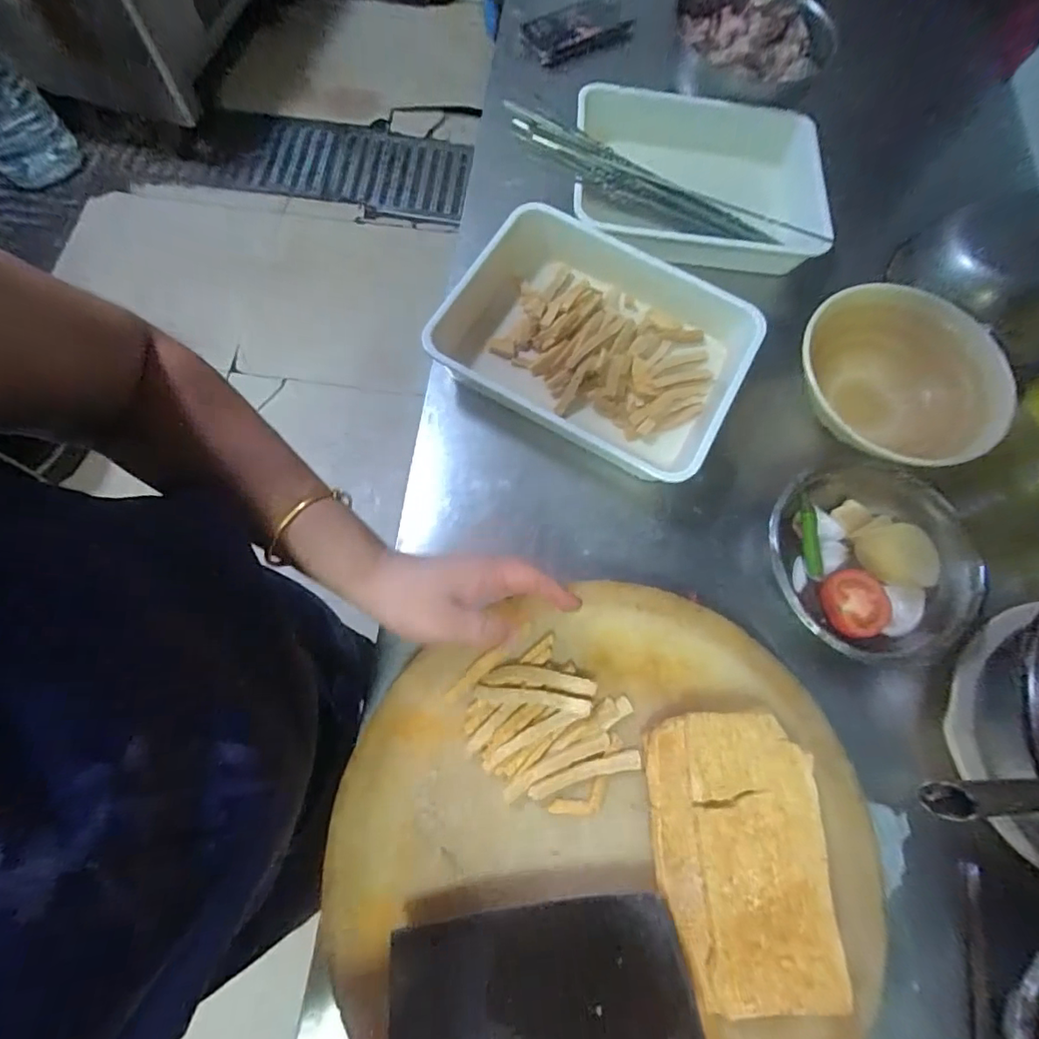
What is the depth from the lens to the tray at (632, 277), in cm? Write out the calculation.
Opposite edges: (462, 276), (729, 410)
Actual size across the view ~ 34.2 cm
Apparent size = sqrt((729 - 462)**2 + (410 - 276)**2) = 299 px
Focal length ~ 530 px
Distance = focal length * actual size / apparent size = 530 * 34.2 / 299 = 60.6 cm
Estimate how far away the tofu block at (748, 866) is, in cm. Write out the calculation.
Opposite edges: (715, 711), (768, 1018)
Actual size across the view ~ 23.1 cm
Apparent size = sqrt((768 - 715)**2 + (1018 - 711)**2) = 312 px
Distance = focal length * actual size / apparent size = 530 * 23.1 / 312 = 39.2 cm
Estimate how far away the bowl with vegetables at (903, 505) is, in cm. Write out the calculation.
Opposite edges: (770, 564), (983, 564)
Actual size across the view ~ 20.7 cm
Apparent size = 983 - 770 = 213 px
Distance = focal length * actual size / apparent size = 530 * 20.7 / 213 = 51.5 cm
